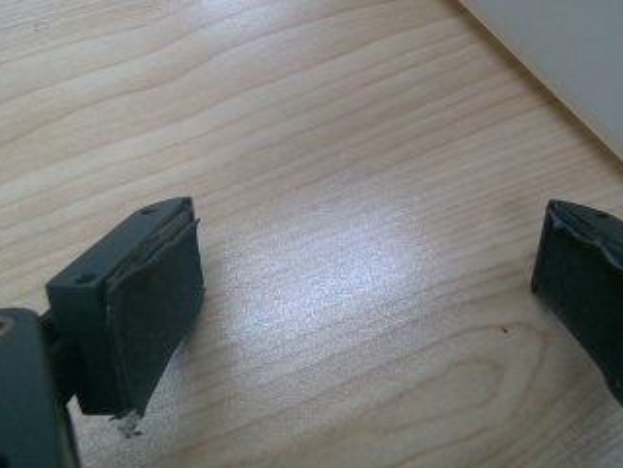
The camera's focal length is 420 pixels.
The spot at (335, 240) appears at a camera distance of 4.2 inches.
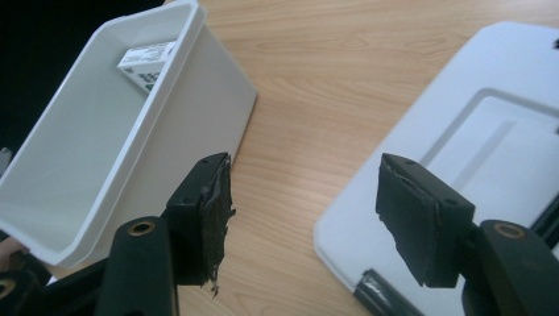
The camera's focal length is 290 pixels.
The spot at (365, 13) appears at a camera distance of 13.0 inches.
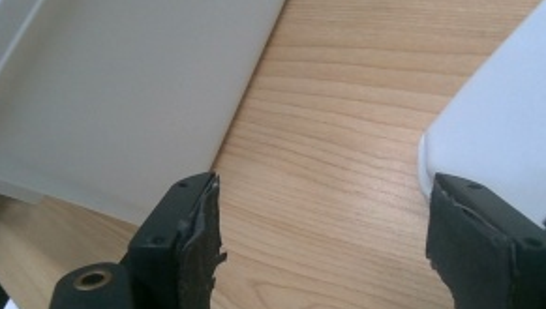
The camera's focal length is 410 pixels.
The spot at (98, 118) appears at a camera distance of 7.0 inches.
